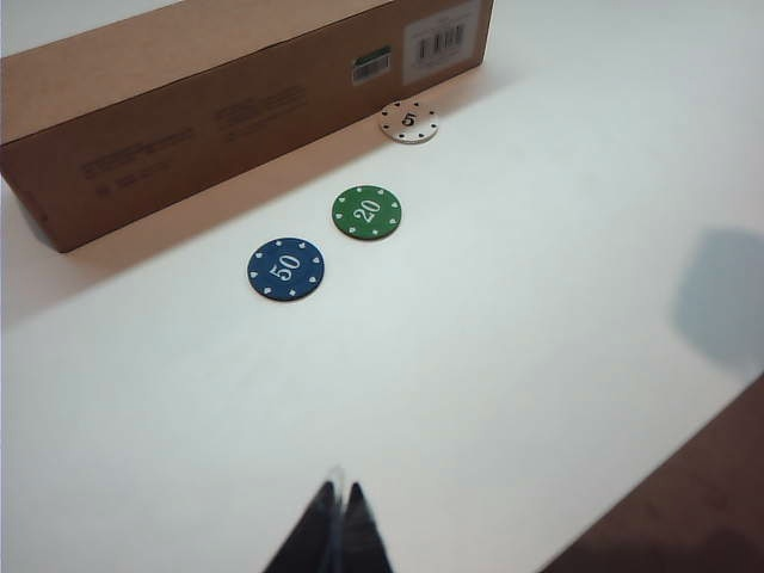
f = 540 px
Quick check: the green chip at (367, 211) wider than 3in?
no
Estimate the blue chip at (284, 269)'s real width, not how big it looks in the image. Answer in a sentence.
The real width of the blue chip at (284, 269) is roughly 1.5in.
For the white chip at (408, 119) and the blue chip at (284, 269), whose distance to the camera is larger? Answer in a sentence.
For the white chip at (408, 119) versus the blue chip at (284, 269), the deeper object is the white chip.
please estimate depth for the green chip at (367, 211)
Answer in a sentence.
From the viewpoint of this photo, the green chip at (367, 211) is 11.7in away.
